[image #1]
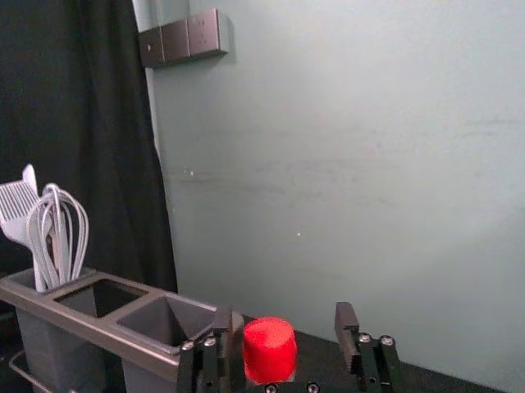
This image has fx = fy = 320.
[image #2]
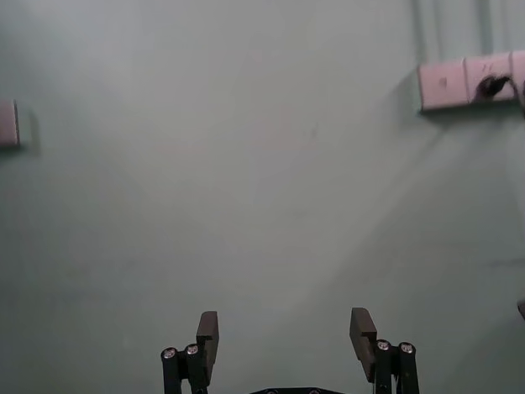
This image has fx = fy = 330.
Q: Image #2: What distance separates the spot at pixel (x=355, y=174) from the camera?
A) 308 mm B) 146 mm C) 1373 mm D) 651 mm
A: D
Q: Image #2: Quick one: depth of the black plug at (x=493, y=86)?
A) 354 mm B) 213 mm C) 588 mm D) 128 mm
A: C
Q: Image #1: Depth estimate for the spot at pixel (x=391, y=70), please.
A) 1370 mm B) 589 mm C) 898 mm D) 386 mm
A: B
